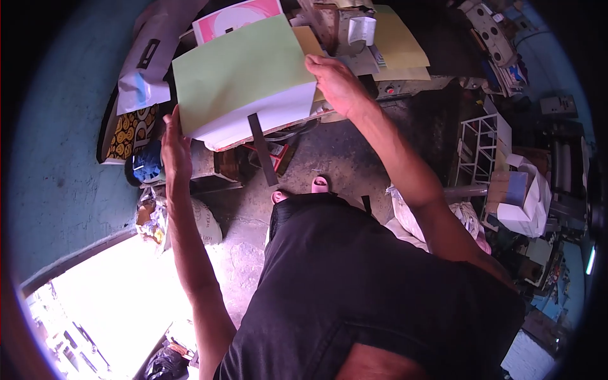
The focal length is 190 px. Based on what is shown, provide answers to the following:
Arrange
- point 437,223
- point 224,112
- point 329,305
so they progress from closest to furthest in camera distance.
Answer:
point 329,305 → point 437,223 → point 224,112

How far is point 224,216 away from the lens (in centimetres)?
151.8

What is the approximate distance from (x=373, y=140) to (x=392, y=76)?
0.477 meters

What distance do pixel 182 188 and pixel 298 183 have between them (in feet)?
3.953

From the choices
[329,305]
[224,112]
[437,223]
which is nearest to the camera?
[329,305]

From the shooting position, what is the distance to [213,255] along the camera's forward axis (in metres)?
1.578

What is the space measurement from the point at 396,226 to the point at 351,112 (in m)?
1.372

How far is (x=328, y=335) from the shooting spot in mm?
151

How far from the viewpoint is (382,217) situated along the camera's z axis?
1597 millimetres

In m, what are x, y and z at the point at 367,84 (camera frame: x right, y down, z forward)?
(0.206, -0.393, 0.543)

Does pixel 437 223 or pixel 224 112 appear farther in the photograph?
pixel 224 112

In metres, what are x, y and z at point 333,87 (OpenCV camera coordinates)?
(0.041, -0.168, 0.249)

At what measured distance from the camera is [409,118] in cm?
156.4

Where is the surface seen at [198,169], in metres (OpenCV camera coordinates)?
(-0.474, -0.140, 0.751)

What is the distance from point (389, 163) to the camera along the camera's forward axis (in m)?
0.312

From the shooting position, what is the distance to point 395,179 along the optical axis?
0.327 metres

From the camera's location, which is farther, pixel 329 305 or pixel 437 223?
pixel 437 223

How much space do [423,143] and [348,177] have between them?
0.903 meters

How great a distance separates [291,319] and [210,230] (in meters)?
1.338

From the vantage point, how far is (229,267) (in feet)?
5.187

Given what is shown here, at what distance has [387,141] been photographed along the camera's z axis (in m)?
0.282

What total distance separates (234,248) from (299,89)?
150.3 centimetres
